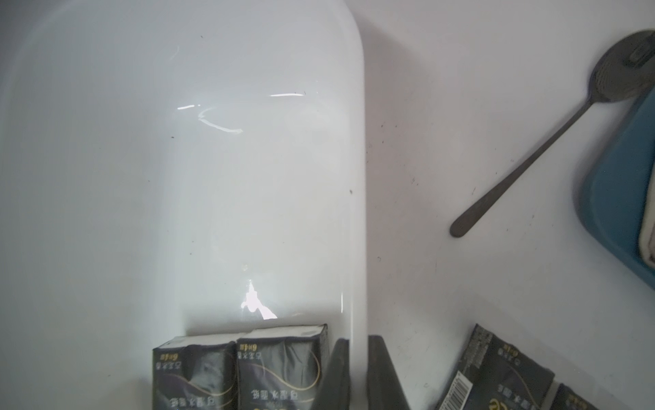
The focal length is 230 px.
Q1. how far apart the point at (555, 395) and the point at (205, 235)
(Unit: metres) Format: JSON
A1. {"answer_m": 0.246}

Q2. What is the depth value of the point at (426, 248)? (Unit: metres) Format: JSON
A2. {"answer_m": 0.167}

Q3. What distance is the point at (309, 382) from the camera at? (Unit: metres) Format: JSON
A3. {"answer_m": 0.128}

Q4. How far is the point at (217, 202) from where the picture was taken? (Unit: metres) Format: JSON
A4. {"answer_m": 0.155}

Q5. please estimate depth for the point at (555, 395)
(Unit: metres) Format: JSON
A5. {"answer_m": 0.144}

